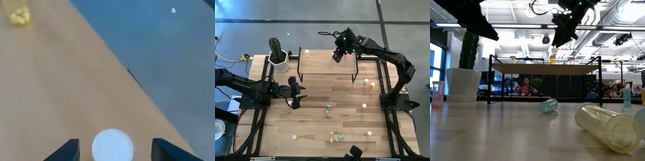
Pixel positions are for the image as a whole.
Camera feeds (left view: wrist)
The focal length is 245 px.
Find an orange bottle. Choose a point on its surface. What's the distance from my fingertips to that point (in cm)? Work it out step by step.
Where the fingertips would meet: at (120, 148), depth ≈ 10.9 cm
Orange bottle: at (111, 155), depth ≈ 14.9 cm
Ahead = object depth - fingertip depth = 14.9 - 10.9 = 4.0 cm
Right of the fingertips ≈ -0.1 cm
Down from the fingertips ≈ 1.1 cm
Distance = √(ahead² + right² + down²) = √(4.0² + (-0.1)² + 1.1²) = 4.1 cm
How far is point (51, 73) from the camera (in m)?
0.242
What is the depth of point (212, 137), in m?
1.285
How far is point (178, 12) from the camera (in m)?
1.614
